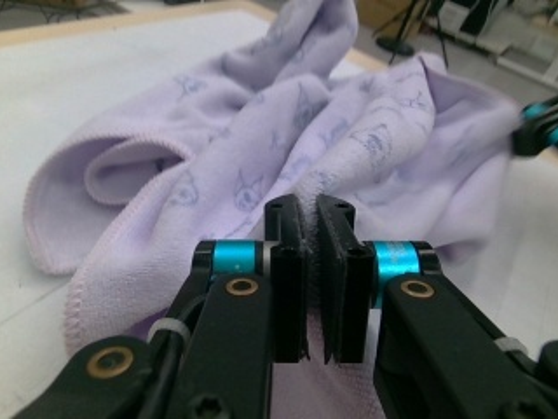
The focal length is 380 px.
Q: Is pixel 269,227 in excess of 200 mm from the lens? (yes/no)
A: No.
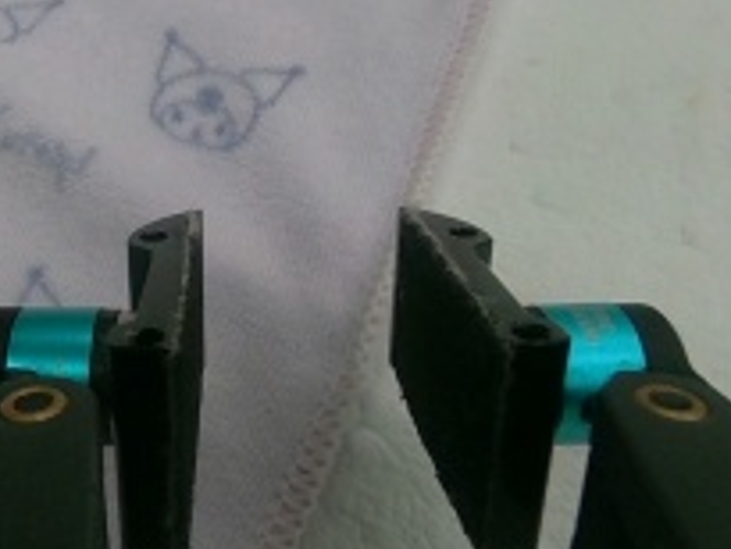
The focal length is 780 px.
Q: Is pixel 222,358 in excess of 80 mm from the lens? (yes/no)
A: Yes.
